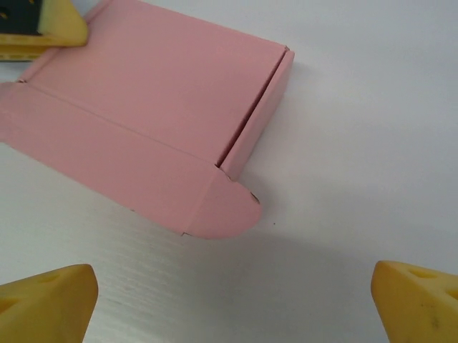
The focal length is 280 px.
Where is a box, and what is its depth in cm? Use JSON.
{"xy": [153, 113], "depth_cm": 15.6}
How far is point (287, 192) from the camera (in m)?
0.184
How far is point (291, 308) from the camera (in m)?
0.154
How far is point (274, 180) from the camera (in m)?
0.188
